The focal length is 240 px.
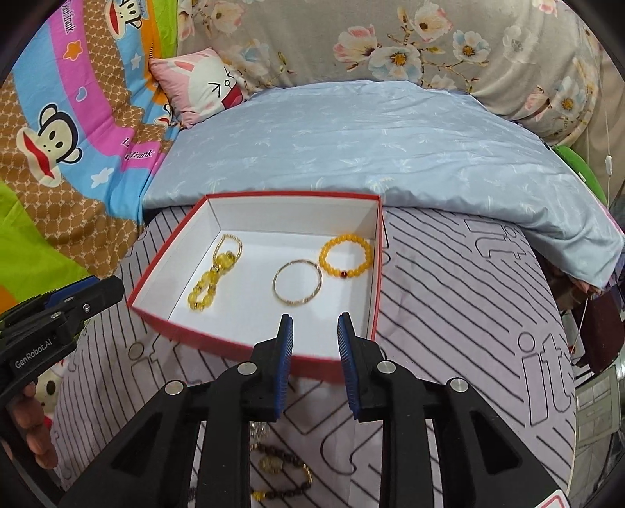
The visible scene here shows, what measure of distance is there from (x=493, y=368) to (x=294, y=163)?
0.40 metres

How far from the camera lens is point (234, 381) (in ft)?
0.23

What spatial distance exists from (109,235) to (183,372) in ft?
1.23

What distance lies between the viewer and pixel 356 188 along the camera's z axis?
1.040 ft

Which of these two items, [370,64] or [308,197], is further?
[370,64]

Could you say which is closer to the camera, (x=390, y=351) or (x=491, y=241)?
(x=390, y=351)

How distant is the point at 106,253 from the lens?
36.0cm

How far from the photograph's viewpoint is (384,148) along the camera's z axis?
394 mm

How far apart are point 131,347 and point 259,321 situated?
172mm

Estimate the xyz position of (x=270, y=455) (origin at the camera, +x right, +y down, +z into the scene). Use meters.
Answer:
(-0.035, 0.155, 0.148)

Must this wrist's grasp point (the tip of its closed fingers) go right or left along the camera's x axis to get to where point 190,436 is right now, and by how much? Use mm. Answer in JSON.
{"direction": "left", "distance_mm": 41}

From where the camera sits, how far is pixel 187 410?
2.35 inches

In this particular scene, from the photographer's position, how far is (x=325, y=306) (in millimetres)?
239

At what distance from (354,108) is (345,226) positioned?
0.52 meters

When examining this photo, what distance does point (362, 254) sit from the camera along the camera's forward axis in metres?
0.28

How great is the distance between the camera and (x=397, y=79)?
752 mm

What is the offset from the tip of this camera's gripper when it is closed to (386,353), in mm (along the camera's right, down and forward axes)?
(65, 44, 71)

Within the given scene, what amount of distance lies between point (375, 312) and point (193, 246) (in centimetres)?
24.0

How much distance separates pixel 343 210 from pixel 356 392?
0.23m

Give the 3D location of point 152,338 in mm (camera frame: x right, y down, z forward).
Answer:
(-190, 89, 228)

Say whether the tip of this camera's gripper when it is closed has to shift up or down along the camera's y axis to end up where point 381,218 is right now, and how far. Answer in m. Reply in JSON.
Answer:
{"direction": "up", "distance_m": 0.080}

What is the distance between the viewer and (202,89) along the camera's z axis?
646mm

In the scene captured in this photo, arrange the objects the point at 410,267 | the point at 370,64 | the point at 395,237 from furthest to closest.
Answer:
the point at 370,64, the point at 395,237, the point at 410,267

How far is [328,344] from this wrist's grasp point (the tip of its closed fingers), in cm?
9.1

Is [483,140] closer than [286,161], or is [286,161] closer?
[286,161]

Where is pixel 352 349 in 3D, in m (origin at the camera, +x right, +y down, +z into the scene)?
(0.015, 0.034, 0.090)

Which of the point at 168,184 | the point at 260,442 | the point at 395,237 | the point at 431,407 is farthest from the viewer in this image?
the point at 168,184
